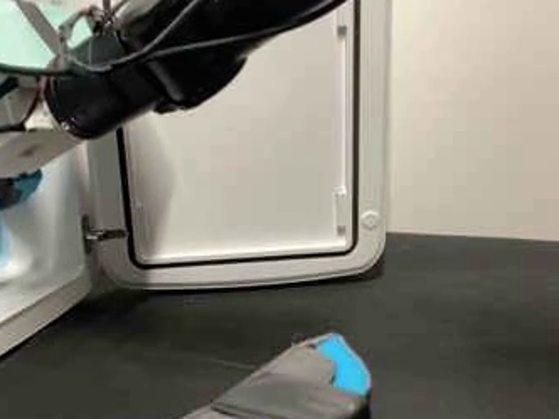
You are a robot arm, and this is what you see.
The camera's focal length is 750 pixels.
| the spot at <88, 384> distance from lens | 51.6 cm. |
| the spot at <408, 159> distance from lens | 84.0 cm. |
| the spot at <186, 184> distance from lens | 68.1 cm. |
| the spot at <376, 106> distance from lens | 68.2 cm. |
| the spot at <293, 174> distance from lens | 69.2 cm. |
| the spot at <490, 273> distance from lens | 72.4 cm. |
